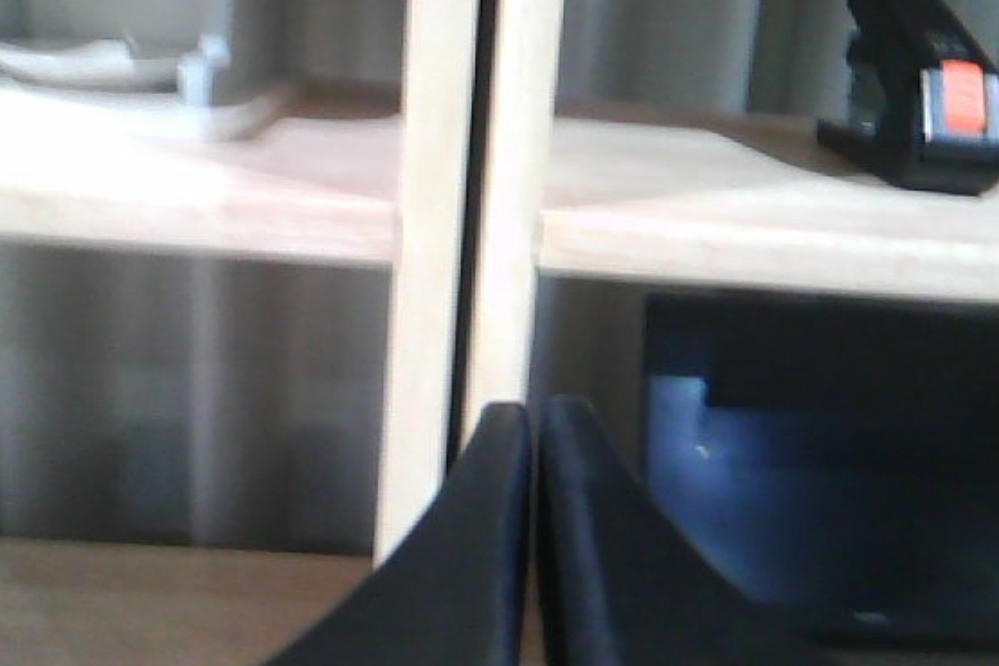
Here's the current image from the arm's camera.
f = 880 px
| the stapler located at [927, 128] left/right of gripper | right |
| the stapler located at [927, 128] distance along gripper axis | 23 cm |
